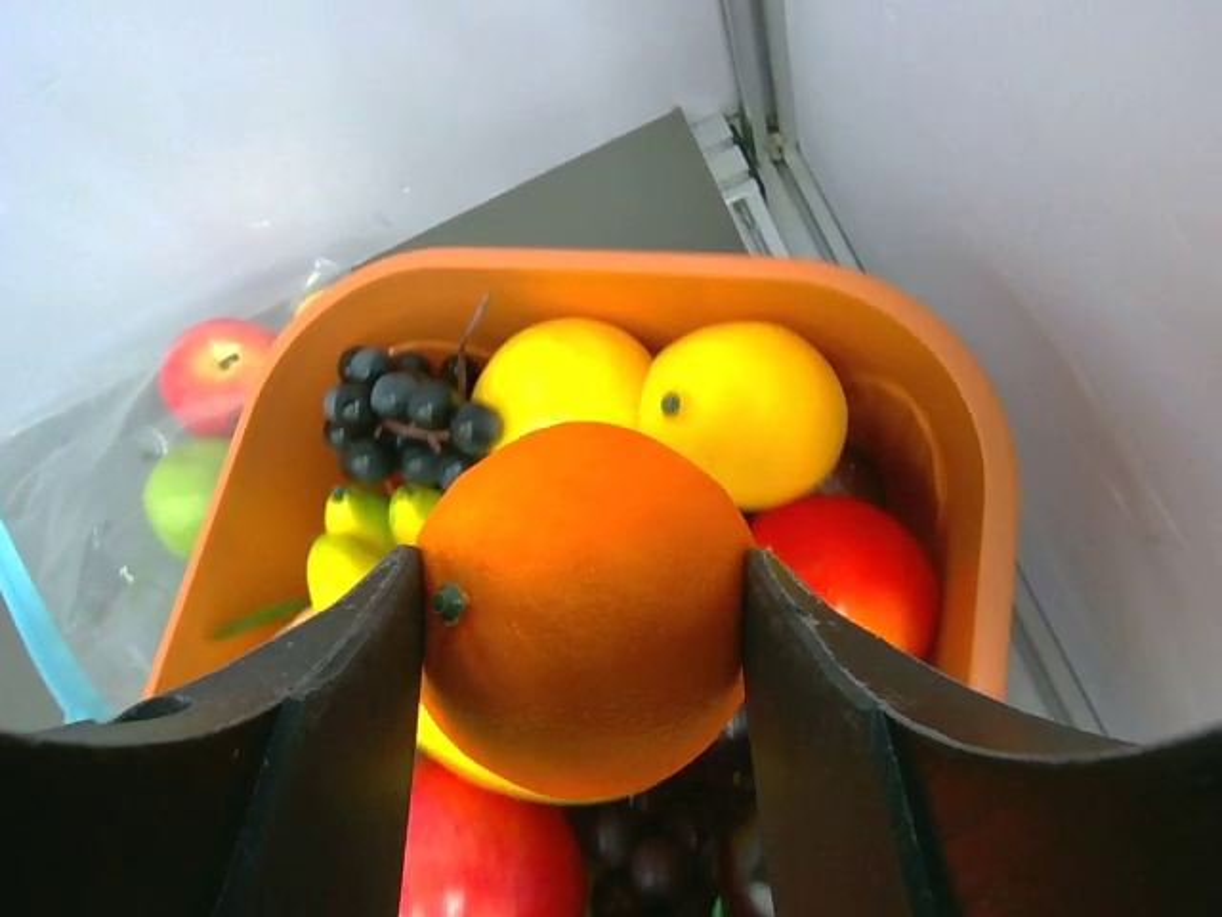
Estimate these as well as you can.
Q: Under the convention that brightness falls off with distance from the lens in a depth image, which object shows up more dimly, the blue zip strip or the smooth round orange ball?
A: the blue zip strip
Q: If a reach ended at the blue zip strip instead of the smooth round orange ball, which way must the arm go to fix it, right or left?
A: right
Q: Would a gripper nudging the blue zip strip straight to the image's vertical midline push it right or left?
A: right
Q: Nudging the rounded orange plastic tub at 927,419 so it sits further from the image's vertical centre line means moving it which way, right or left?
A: right
